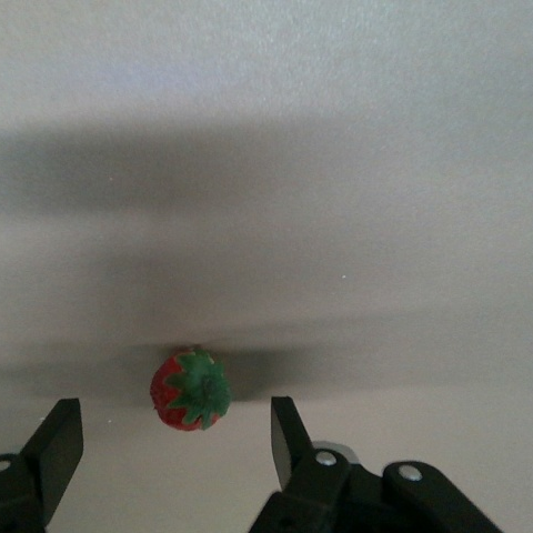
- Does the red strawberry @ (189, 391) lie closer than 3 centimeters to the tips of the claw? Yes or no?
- yes
